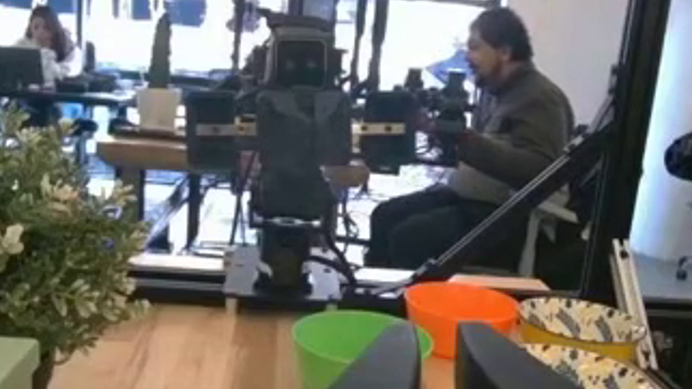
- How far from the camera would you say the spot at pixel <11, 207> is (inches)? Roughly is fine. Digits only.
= 15
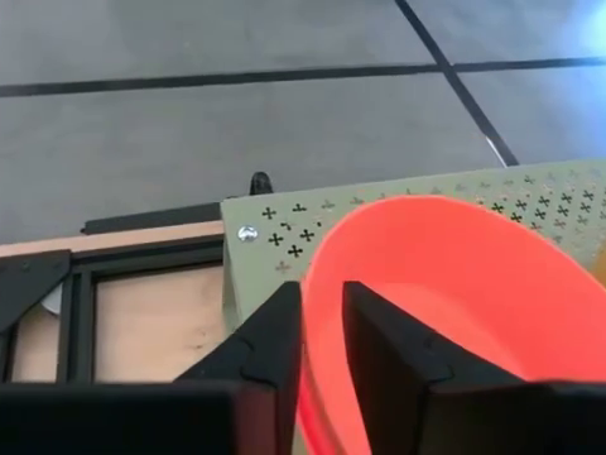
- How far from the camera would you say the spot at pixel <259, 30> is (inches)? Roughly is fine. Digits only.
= 80
